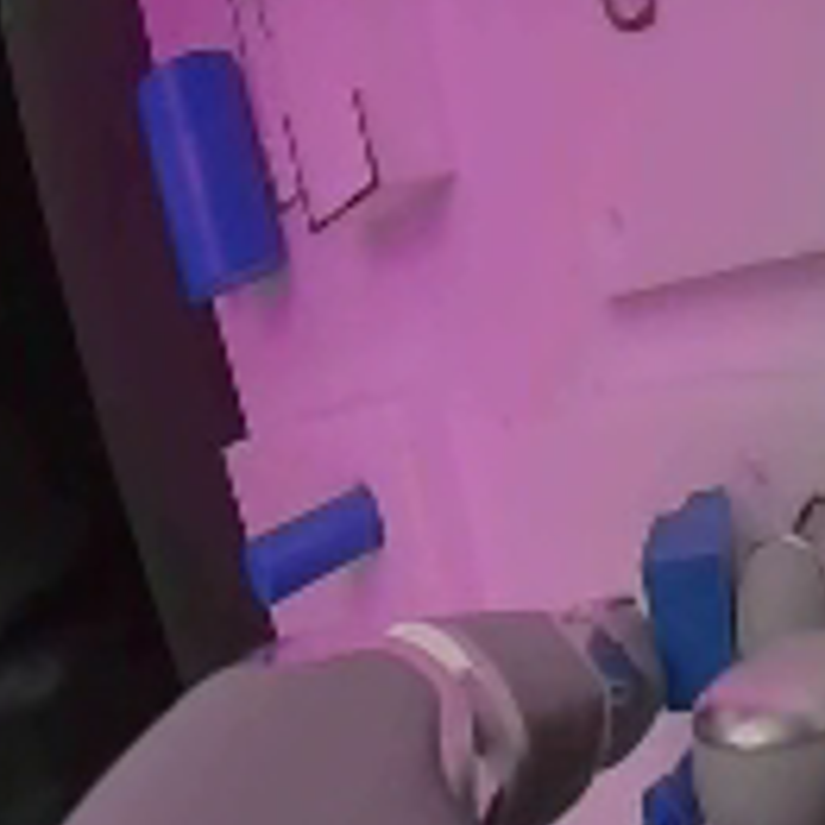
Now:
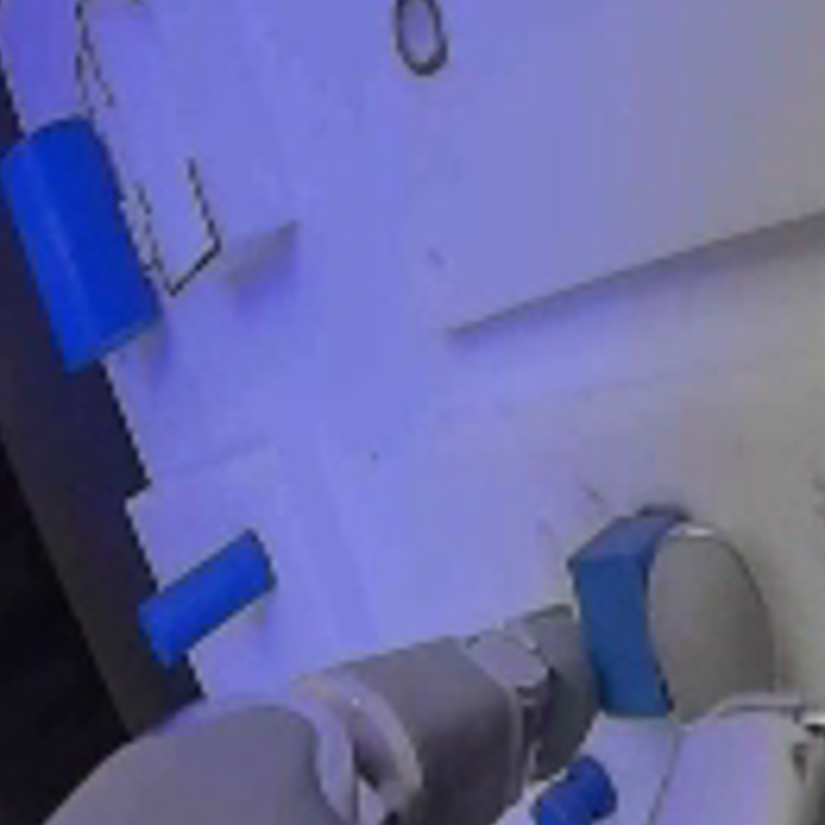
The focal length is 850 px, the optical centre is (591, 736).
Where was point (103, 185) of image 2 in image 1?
[242, 120]
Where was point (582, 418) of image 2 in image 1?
[758, 399]
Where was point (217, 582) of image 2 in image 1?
[319, 534]
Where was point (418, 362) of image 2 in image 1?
[576, 327]
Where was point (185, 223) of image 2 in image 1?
[341, 158]
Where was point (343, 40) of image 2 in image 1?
out of view
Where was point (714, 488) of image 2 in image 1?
out of view
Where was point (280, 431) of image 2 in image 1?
[407, 388]
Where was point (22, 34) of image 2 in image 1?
out of view
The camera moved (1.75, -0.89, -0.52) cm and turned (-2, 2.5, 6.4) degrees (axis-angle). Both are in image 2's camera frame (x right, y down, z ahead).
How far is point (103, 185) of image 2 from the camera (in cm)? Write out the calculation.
Same point in image 1: (242, 120)
Lens distortion: too large to triangulate
Depth by eye: about 20.3 cm
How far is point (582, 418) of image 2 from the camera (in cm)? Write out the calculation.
Same point in image 1: (758, 399)
Lens distortion: too large to triangulate
Depth by eye: about 13.6 cm
